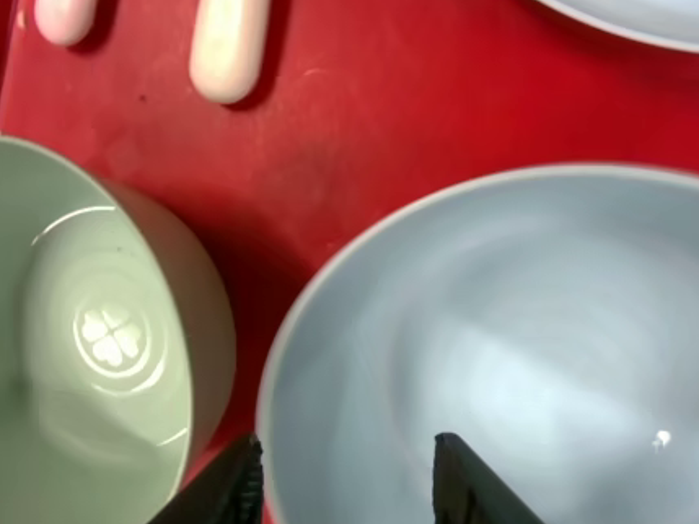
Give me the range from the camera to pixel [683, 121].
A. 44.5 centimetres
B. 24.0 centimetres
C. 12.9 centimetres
C
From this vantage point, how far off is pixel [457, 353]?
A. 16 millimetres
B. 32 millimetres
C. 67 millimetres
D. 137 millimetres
D
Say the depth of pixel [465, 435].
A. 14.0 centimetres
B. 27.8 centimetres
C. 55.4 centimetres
A
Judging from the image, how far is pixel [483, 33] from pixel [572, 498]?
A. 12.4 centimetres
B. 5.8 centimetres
A
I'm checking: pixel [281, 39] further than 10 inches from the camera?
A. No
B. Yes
A
